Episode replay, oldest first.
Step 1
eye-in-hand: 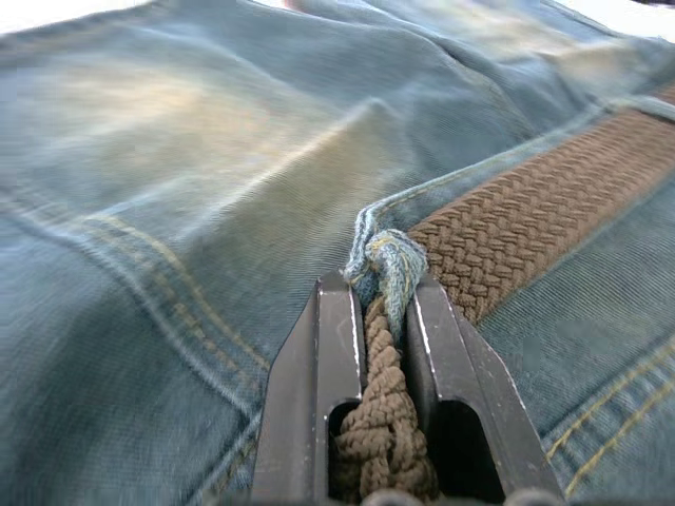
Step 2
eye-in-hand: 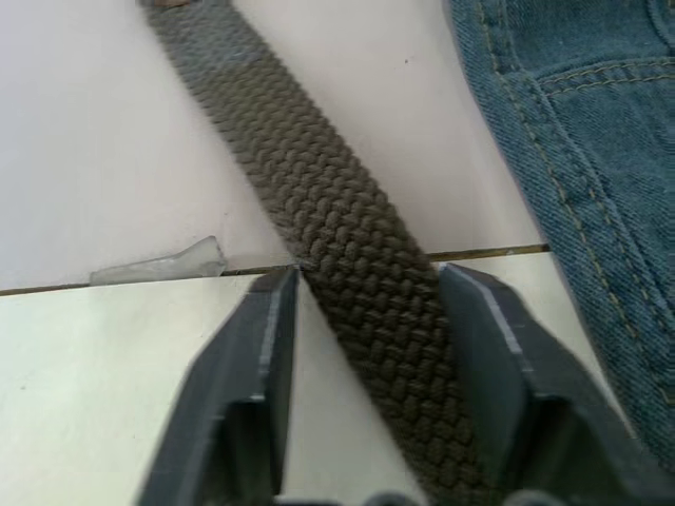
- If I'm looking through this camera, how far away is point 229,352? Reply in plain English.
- Depth: 6.6 cm.
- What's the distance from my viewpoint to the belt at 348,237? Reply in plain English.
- Close to 9.9 cm.
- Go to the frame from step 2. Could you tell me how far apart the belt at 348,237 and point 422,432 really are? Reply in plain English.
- It comes to 4.5 cm.
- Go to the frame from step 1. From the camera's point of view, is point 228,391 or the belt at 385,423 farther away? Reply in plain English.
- That would be point 228,391.
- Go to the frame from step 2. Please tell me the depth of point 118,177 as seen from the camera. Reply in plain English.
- I'd say 13.3 cm.
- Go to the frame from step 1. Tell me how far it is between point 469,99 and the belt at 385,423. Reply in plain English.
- Close to 18.3 cm.
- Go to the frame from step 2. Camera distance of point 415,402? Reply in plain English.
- 8.7 cm or so.
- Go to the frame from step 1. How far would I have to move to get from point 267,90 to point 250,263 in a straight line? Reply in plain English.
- About 12.0 cm.
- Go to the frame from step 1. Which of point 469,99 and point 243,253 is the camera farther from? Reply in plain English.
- Point 469,99, by depth.
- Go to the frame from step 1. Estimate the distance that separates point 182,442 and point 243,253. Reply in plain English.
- About 5.0 cm apart.
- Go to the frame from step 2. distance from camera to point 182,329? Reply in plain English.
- The depth is 11.0 cm.
